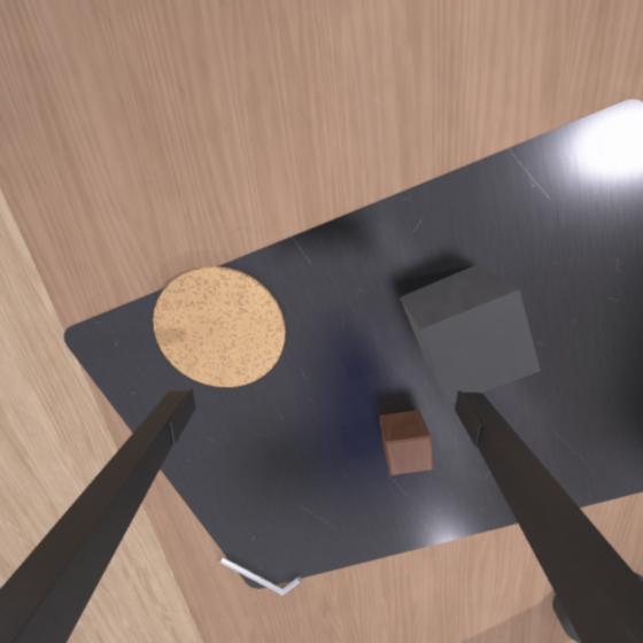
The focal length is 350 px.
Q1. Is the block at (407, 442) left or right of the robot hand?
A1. Pretty sure it's right.

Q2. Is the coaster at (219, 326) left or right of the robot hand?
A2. Pretty sure it's left.

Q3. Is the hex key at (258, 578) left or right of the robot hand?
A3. Pretty sure it's left.

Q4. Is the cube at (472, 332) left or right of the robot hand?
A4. Pretty sure it's right.

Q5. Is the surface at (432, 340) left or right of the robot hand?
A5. Pretty sure it's right.

